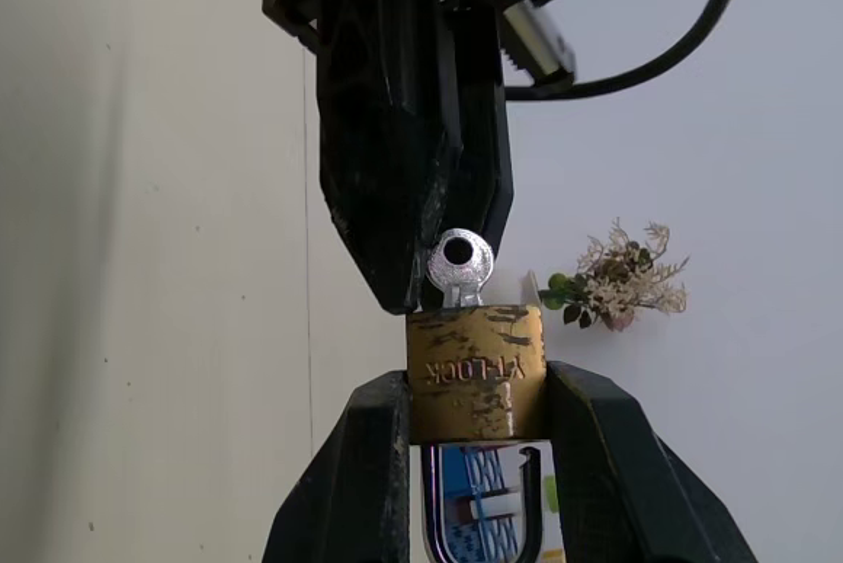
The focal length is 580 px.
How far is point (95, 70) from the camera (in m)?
0.268
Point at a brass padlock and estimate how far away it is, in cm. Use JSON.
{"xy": [477, 365], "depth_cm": 9.8}
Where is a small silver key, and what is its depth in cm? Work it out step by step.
Pixel: (458, 261)
Endpoints: (428, 268), (493, 268)
Size in pixels = 493 - 428 = 65 px
Actual size ≈ 1.2 cm
Depth = focal length * actual size / size in pixels = 580 * 1.2 / 65 = 10.7 cm
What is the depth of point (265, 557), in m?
0.064
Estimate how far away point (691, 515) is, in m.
0.063
